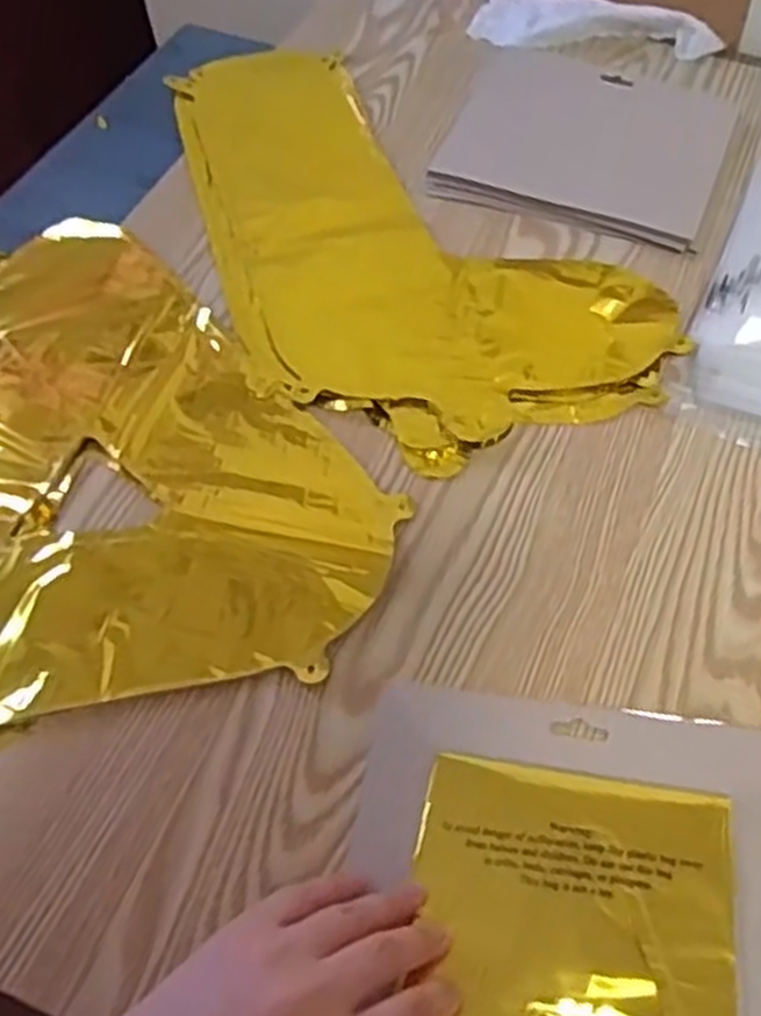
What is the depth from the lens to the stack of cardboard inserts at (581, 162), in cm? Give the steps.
Opposite edges: (458, 116), (717, 176)
True size across the view ≈ 19.9 cm
Size in pixels = √((717 - 458)² + (176 - 116)²) = 266 px
Focal length ≈ 930 px
Distance from the camera = focal length · true size / size in pixels = 930 · 19.9 / 266 = 69.6 cm
